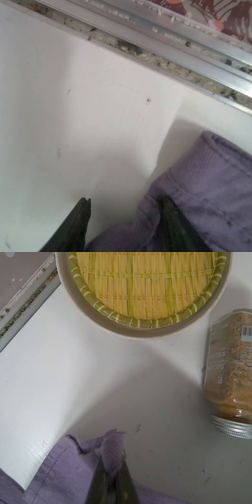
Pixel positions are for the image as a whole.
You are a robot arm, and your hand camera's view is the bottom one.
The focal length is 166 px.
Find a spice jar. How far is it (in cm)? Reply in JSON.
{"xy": [242, 376], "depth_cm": 15.3}
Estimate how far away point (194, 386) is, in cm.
20.2
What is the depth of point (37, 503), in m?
0.184
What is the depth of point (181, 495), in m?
0.195
